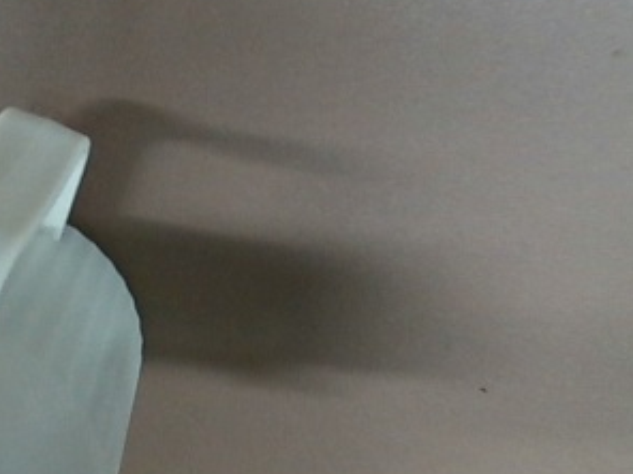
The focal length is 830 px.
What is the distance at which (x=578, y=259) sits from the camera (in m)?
0.202

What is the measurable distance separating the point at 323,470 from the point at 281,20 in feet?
0.398

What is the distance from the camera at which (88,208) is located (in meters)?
0.193

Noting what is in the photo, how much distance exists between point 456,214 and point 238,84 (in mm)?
59

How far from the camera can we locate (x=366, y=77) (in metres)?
0.182

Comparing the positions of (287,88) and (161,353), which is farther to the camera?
(161,353)

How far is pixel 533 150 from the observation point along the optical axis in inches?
7.50

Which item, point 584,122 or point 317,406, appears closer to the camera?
point 584,122

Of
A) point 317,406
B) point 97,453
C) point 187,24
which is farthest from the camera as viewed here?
point 317,406

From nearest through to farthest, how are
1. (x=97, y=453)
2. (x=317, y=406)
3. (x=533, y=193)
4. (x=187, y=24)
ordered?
1. (x=97, y=453)
2. (x=187, y=24)
3. (x=533, y=193)
4. (x=317, y=406)

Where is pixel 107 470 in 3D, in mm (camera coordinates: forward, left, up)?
(159, 41, -46)

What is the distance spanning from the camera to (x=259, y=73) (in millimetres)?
180

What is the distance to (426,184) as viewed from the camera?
193 mm

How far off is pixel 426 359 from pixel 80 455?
0.098 metres

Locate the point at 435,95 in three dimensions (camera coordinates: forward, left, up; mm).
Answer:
(184, -25, 31)

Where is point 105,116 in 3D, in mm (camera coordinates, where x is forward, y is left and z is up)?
(183, 48, 27)

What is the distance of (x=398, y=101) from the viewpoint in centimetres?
18.4

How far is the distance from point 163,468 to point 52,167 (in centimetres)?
10.2

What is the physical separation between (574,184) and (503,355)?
47 millimetres

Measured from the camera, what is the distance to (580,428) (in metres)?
0.223

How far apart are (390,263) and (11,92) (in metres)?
0.097

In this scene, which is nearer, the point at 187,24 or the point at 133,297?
the point at 187,24

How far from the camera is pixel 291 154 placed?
0.619 ft
